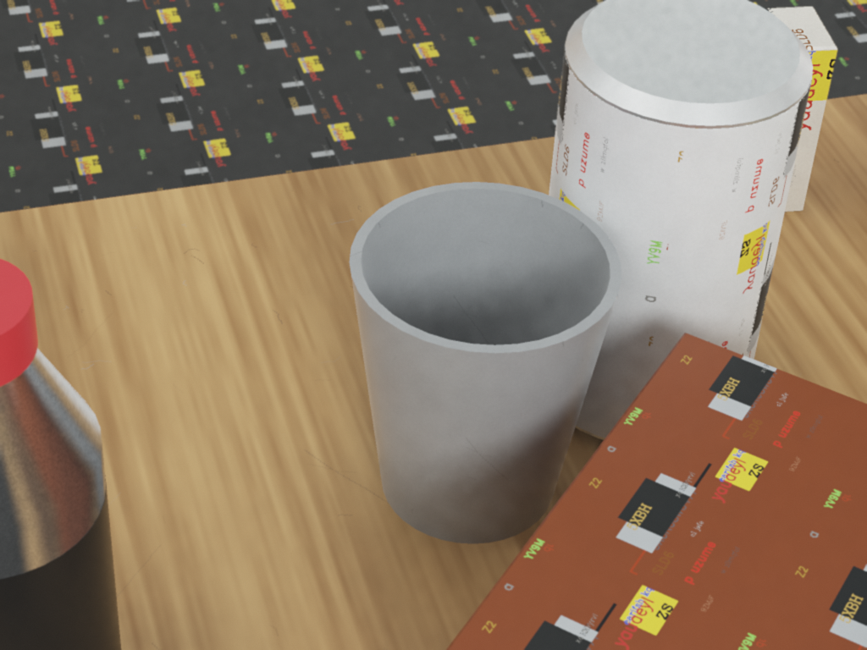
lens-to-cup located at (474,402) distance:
487 mm.
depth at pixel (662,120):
487 mm.
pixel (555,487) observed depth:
543 mm.
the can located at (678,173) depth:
496 mm.
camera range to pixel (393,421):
509 mm.
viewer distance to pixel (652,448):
468 mm.
